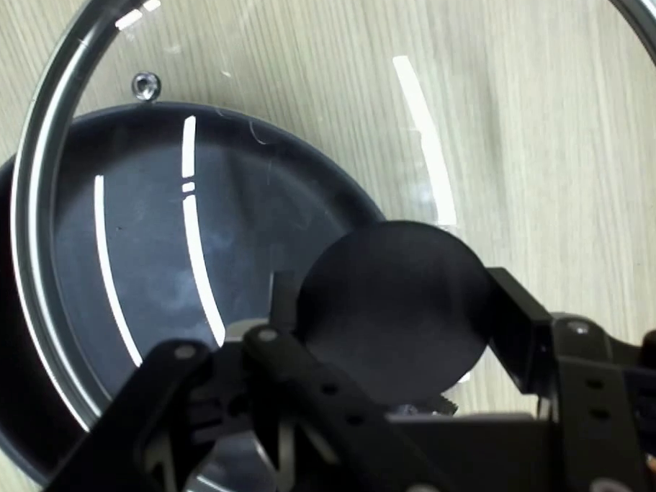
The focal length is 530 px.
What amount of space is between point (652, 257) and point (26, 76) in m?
0.41

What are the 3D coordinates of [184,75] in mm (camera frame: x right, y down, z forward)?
(-88, -104, 315)

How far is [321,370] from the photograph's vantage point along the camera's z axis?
0.332ft

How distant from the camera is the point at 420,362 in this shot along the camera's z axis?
15.5 cm

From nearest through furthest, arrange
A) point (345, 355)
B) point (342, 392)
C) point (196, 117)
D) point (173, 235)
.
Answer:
point (342, 392) → point (345, 355) → point (196, 117) → point (173, 235)

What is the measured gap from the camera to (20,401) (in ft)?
1.10

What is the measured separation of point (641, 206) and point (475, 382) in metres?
0.16

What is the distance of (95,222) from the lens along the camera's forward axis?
1.102 ft

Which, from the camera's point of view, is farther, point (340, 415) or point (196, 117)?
point (196, 117)

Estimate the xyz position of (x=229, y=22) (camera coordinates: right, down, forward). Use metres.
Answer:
(-0.059, -0.132, 0.307)

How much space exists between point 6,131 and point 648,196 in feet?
1.34

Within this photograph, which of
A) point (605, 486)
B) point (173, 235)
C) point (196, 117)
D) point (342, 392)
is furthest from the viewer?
point (173, 235)

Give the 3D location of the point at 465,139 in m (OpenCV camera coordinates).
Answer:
(0.084, -0.066, 0.330)

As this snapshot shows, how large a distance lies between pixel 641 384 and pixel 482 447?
0.05m

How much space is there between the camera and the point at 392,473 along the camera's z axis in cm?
7.3

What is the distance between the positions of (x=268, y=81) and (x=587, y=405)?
0.893ft

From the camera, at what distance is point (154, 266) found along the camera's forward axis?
348 mm

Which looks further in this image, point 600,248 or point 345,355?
point 600,248

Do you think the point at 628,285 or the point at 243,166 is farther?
the point at 628,285

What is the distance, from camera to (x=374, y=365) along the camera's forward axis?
15.4 centimetres

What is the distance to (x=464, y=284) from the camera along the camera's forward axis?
156 millimetres

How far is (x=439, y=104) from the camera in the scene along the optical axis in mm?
324

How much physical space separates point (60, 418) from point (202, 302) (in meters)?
0.13
